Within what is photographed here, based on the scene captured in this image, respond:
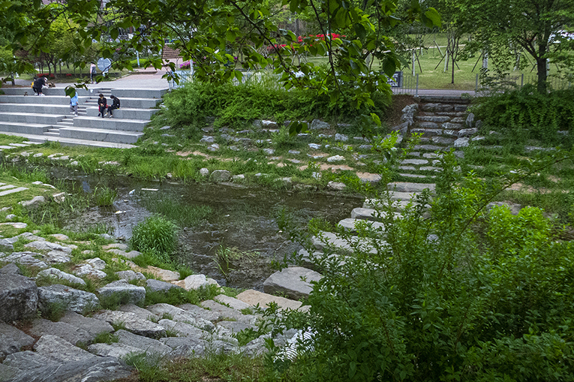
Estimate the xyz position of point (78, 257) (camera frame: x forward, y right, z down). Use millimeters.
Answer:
(6054, -2827, 905)

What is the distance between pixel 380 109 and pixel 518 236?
10.7 metres

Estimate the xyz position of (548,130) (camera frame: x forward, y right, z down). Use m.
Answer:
(10.72, 6.11, -1.40)

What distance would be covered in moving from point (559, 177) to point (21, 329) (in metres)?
9.95

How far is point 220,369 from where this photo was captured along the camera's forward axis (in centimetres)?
320

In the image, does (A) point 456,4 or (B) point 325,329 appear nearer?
(B) point 325,329

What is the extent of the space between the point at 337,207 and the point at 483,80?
6.12 metres

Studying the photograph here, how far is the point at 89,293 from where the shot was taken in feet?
15.7

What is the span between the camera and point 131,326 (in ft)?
14.3

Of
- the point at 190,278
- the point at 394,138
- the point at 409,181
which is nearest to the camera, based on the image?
the point at 394,138

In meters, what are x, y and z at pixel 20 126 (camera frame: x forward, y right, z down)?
(17.56, -10.45, -2.53)

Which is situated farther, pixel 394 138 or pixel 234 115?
pixel 234 115

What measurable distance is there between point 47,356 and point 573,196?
855 cm

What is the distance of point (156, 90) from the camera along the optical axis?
55.8 feet

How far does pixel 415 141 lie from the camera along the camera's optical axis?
283cm

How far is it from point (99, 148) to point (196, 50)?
1117cm

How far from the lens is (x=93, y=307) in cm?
470

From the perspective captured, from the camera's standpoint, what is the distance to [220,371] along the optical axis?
3164mm

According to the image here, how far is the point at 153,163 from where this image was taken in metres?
12.3

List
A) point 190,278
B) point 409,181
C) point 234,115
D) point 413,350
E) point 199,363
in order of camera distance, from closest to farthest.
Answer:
1. point 413,350
2. point 199,363
3. point 190,278
4. point 409,181
5. point 234,115

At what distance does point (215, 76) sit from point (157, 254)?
3759mm

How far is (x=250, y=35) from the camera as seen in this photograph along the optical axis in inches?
144

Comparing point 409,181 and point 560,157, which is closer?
point 560,157
